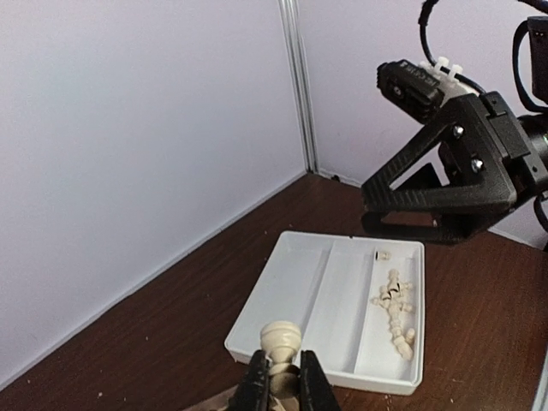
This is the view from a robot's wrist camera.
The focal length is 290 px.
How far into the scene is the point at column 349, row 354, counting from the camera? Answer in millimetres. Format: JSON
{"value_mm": 374}

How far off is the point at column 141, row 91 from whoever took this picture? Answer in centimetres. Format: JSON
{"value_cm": 48.0}

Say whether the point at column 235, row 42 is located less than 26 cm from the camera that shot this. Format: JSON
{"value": false}

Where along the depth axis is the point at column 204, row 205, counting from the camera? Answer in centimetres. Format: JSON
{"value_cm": 66.4}

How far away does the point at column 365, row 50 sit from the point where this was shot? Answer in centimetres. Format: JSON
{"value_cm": 58.5}

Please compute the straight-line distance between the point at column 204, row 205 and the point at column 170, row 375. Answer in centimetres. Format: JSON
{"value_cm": 39.1}

